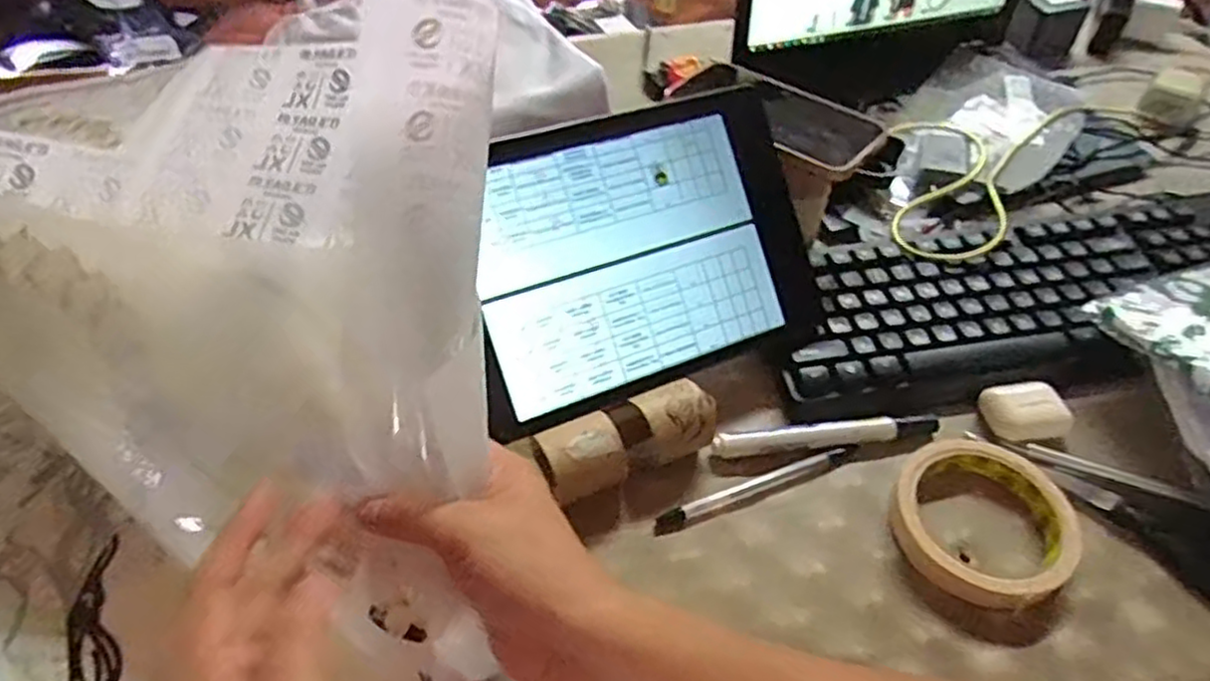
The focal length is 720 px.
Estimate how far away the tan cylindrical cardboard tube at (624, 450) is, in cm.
42.2
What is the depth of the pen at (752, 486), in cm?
42.9
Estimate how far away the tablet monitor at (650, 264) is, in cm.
44.2
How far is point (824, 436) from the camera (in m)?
0.441
